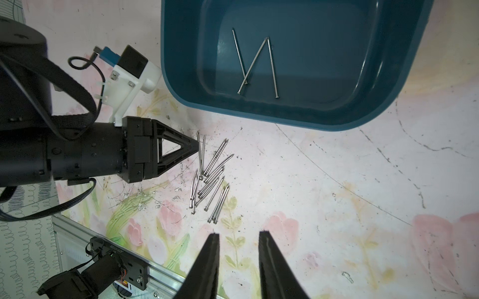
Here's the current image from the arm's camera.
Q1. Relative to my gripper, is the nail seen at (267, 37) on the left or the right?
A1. right

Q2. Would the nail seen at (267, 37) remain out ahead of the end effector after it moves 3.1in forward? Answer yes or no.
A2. yes

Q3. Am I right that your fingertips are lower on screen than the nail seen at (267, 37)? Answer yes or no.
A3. yes

